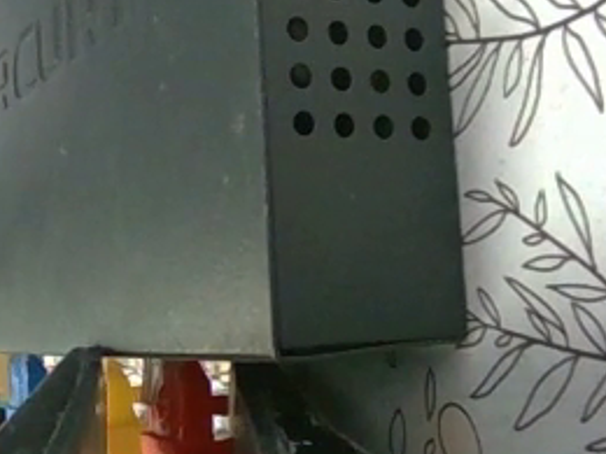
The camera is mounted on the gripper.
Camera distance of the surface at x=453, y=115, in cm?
The depth is 11.7 centimeters.
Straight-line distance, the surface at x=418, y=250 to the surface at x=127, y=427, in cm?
5.8 centimeters or so.
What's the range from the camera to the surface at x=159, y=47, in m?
The depth is 0.123 meters.
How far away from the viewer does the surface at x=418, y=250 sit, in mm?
Maybe 111 millimeters.
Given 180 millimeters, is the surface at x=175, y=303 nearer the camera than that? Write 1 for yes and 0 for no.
1
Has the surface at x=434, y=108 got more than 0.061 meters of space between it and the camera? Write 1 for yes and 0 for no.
1
